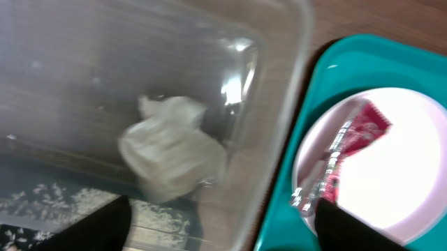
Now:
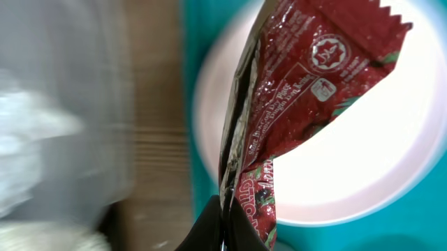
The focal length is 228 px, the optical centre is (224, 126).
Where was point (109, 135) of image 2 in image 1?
[223, 148]
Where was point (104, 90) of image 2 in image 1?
[236, 115]
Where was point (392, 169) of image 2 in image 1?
[409, 220]
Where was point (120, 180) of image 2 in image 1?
[214, 184]
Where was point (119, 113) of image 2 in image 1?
[238, 134]
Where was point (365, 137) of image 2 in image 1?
[395, 194]
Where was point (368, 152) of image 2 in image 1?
[394, 205]
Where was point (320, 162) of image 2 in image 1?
[362, 204]
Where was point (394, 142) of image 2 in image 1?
[413, 202]
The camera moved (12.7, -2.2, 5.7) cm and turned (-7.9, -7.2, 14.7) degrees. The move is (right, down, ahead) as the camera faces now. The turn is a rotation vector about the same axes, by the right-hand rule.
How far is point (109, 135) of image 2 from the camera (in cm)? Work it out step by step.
Same point in image 1: (223, 148)
Lens distortion: small
Without the rotation = (223, 148) rotated by (7.9, 7.2, -14.7) degrees = (253, 113)
Shift in x = 253 - 109 = 144 px
Pixels from centre = 253 - 224 = 29 px
Depth = (focal length · move right - pixels from centre · move ahead) / shift = (228 · 12.7 - 29 · 5.7) / 144 = (2895.6 - 165.3) / 144 = 2730.3 / 144 = 19.0 cm
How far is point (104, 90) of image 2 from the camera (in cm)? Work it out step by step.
Same point in image 1: (236, 115)
Lens distortion: small
Without the rotation = (236, 115) rotated by (7.9, 7.2, -14.7) degrees = (258, 76)
Shift in x = 258 - 104 = 154 px
Pixels from centre = 258 - 224 = 34 px
Depth = (focal length · move right - pixels from centre · move ahead) / shift = (228 · 12.7 - 34 · 5.7) / 154 = (2895.6 - 193.8) / 154 = 2701.8 / 154 = 17.5 cm
